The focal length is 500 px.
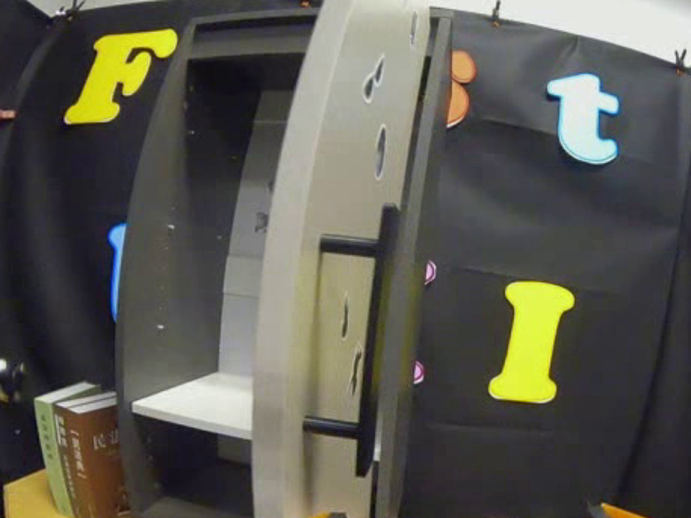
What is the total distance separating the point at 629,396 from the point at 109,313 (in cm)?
117.6

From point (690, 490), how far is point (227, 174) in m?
1.16

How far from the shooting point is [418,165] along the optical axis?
1.724 ft

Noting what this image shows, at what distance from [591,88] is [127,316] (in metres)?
1.09

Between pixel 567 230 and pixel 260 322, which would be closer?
pixel 260 322

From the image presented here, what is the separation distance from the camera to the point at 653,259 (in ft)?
3.07

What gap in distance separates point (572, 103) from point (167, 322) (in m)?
0.98

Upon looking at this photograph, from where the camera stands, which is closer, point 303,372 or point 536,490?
point 303,372

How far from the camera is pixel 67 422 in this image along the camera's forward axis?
0.66 meters

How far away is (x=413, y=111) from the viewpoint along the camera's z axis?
0.52 m

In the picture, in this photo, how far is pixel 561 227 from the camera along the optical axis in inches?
37.76

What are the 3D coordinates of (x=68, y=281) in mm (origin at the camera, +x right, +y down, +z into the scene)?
(-635, 41, 967)

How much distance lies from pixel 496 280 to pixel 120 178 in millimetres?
850

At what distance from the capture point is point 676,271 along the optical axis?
36.77 inches

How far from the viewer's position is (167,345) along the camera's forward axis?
66.3 centimetres

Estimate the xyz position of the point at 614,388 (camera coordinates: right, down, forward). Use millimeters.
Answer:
(593, 330, 923)

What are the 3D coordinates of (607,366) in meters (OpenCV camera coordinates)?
(0.570, 0.268, 0.929)

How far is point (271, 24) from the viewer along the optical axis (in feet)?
1.94

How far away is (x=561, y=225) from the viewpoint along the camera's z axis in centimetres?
96.0

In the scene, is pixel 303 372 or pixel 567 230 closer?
pixel 303 372

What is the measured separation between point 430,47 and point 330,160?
410mm
